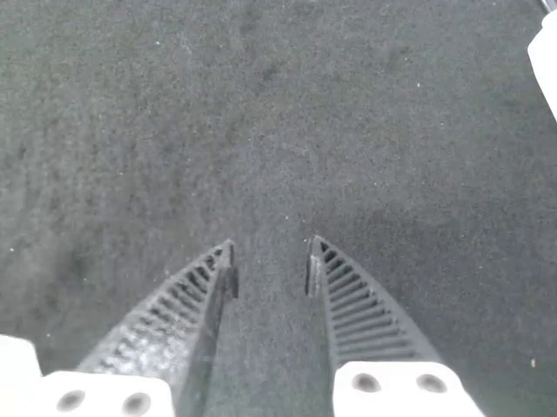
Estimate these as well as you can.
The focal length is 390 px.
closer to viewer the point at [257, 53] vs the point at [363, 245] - The point at [363, 245]
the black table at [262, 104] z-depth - 176 mm
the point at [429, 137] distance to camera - 164 mm
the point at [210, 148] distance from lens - 175 mm
